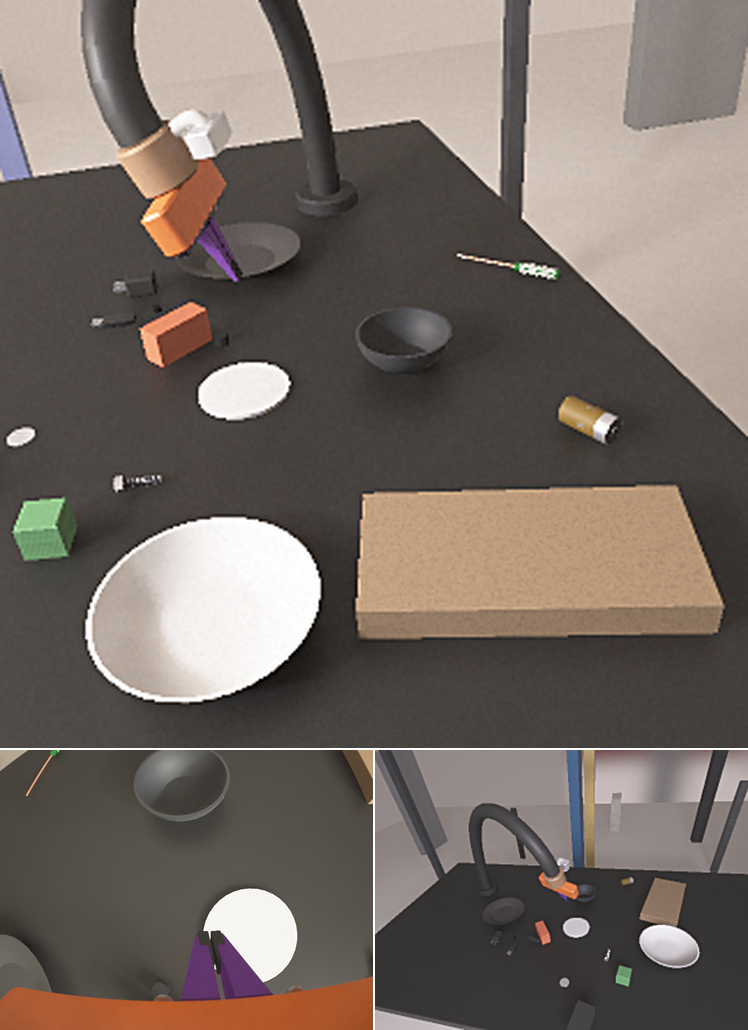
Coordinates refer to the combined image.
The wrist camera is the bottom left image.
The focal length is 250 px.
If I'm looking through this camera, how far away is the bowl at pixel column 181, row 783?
Estimated at 26.3 cm.
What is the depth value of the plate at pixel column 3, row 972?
Somewhere near 24.2 cm.
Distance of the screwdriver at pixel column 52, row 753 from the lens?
Its depth is about 29.7 cm.
